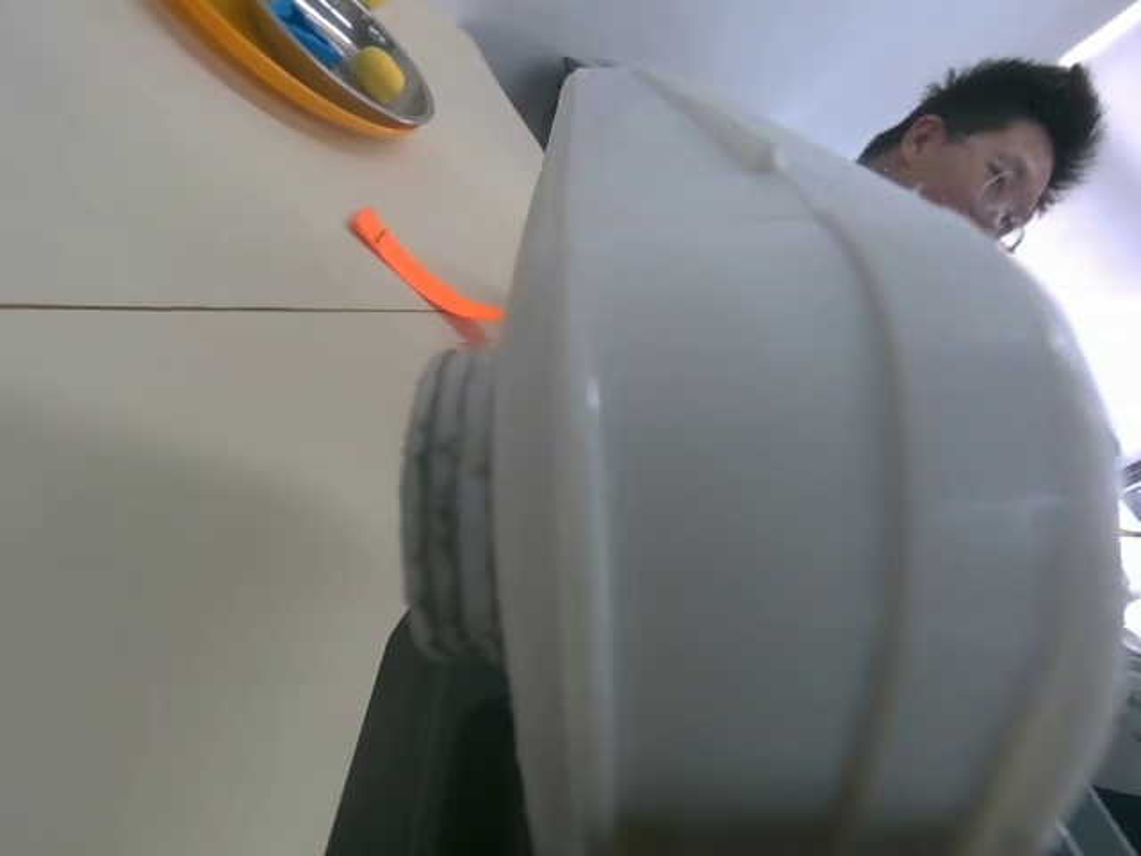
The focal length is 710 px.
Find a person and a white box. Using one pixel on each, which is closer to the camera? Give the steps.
Person: at (963, 136), depth ≈ 85.1 cm
White box: at (769, 484), depth ≈ 5.1 cm
Compare the depths: 5.1 < 85.1
Answer: white box
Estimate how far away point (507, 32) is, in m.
0.832
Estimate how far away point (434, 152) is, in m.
0.495
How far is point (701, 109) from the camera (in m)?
0.090
